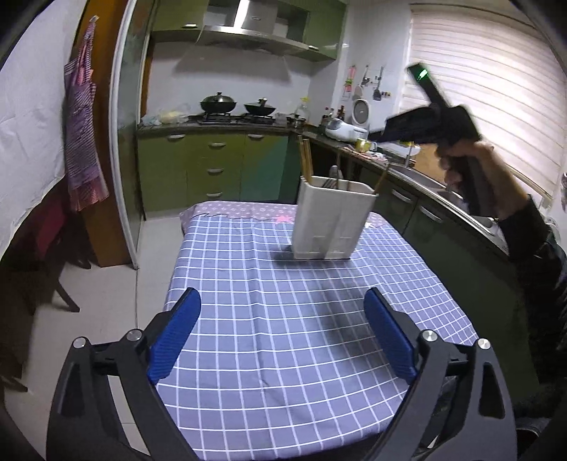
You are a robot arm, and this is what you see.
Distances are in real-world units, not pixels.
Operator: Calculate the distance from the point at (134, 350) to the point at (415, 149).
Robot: 1.71 m.
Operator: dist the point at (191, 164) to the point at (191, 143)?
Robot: 0.17 m.
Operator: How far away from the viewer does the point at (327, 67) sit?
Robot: 1.78 m.
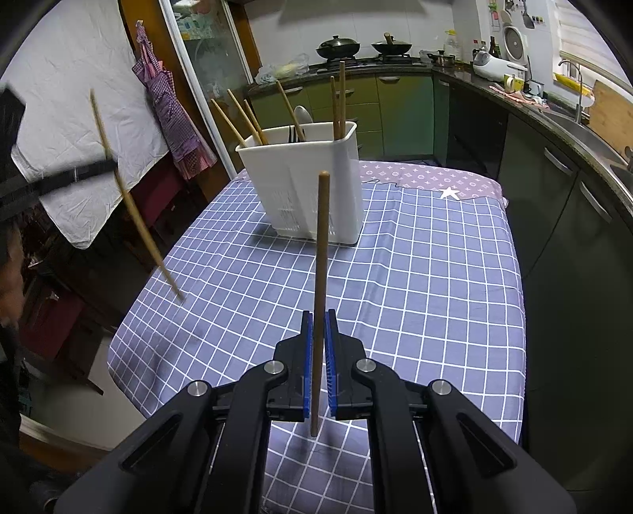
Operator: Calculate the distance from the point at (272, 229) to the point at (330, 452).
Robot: 0.33 m.
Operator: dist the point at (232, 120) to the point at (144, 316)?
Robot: 1.32 m.
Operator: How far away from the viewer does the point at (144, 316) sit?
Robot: 0.34 m.
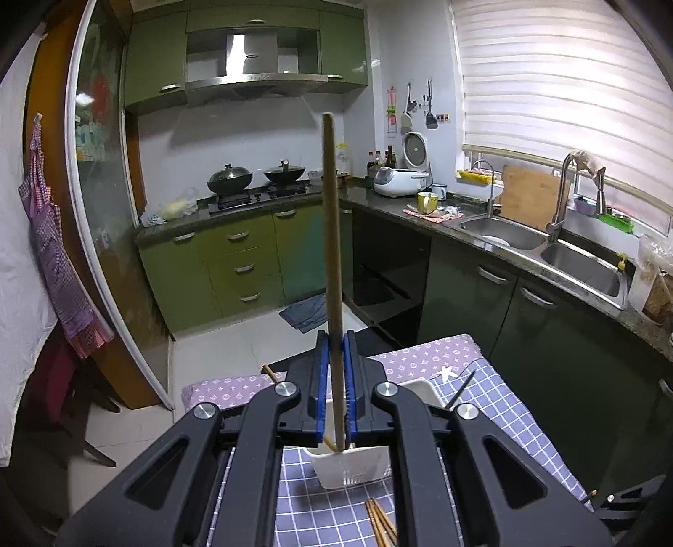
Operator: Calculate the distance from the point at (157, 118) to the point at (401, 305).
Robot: 2.11 m.
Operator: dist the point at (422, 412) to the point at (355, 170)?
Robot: 2.22 m.
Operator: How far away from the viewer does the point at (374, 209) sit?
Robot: 1.25 m.
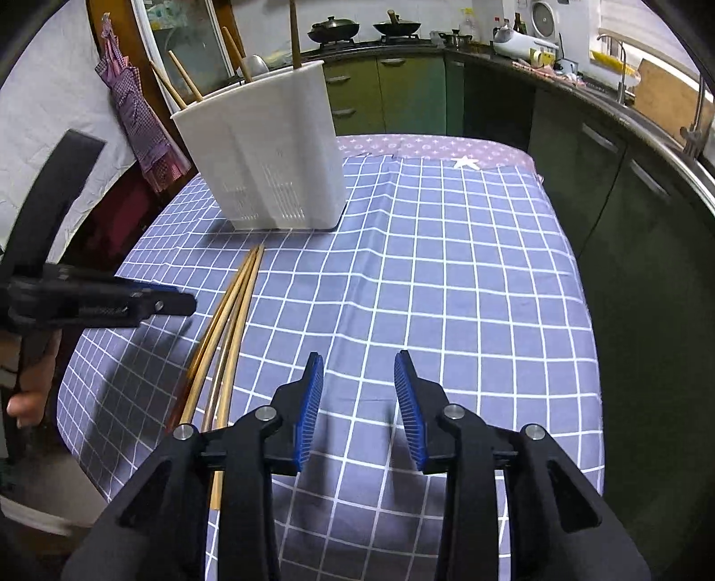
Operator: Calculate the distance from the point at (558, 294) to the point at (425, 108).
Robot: 1.66 m.
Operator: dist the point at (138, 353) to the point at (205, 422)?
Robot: 0.13 m.
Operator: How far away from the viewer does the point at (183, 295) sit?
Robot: 0.18 m.
